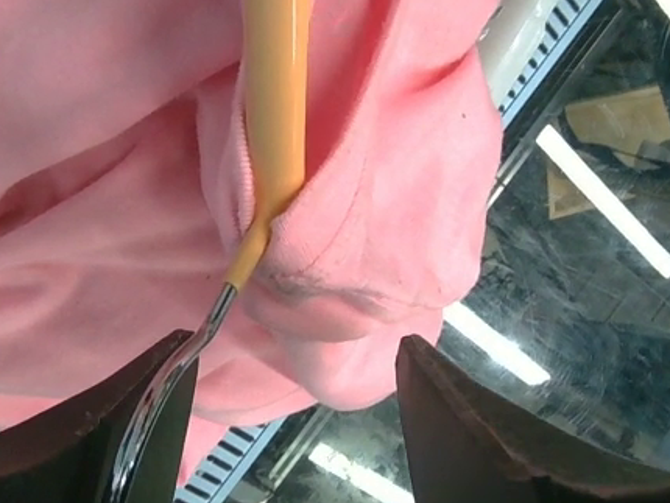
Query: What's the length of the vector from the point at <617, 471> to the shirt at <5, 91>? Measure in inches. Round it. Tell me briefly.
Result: That's roughly 7 in.
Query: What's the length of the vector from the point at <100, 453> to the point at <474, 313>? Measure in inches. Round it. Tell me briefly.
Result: That's roughly 14 in.
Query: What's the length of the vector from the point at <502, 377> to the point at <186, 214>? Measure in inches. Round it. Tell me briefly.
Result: That's roughly 12 in.
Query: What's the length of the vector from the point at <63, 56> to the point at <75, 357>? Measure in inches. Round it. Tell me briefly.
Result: That's roughly 4 in.
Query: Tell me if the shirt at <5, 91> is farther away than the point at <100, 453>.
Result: Yep
